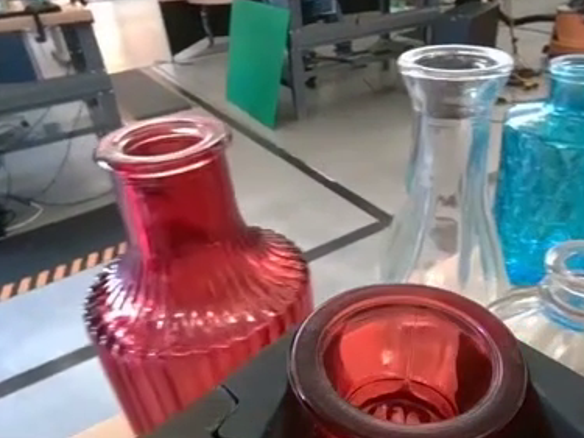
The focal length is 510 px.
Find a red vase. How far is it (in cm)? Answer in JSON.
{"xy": [408, 376], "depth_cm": 9.5}
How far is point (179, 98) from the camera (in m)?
3.873
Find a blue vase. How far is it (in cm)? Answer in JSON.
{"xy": [572, 147], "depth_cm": 21.6}
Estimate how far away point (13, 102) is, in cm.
243.4
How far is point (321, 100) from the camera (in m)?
3.711
